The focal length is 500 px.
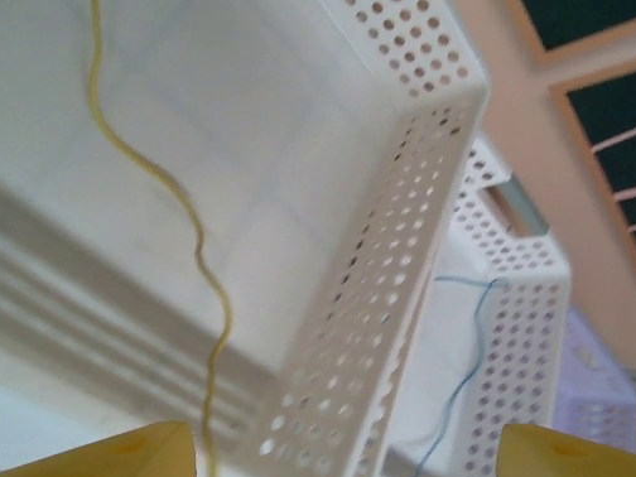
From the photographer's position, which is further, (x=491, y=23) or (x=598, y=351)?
(x=598, y=351)

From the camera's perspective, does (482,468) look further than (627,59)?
Yes

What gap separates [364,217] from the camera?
37.0 cm

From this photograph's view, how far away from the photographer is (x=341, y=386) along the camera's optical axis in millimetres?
282

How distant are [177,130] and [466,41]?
0.223m

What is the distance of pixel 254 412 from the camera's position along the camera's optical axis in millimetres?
299

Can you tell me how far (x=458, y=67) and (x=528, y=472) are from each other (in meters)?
0.354

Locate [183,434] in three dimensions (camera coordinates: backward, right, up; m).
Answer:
(-0.088, -0.024, -0.035)

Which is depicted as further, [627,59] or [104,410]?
[627,59]

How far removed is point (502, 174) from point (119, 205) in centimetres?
28.3

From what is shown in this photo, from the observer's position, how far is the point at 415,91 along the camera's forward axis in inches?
15.83

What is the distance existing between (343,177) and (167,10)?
15.7 centimetres

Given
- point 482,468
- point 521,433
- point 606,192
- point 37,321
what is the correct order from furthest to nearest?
point 606,192
point 482,468
point 37,321
point 521,433

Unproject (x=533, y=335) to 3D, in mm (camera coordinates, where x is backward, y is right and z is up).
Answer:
(-454, 202, -90)

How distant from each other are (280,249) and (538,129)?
0.289 m

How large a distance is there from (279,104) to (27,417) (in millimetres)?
232

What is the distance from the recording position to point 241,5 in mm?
329

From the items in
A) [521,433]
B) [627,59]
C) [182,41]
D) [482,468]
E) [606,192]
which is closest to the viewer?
[521,433]

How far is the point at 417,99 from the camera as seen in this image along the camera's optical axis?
40.4cm

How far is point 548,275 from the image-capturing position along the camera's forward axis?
0.474m

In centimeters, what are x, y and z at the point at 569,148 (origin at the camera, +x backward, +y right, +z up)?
(-46.7, 23.9, 8.6)

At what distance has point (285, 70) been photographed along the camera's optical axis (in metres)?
0.349

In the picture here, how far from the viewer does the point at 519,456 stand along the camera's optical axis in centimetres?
8.1
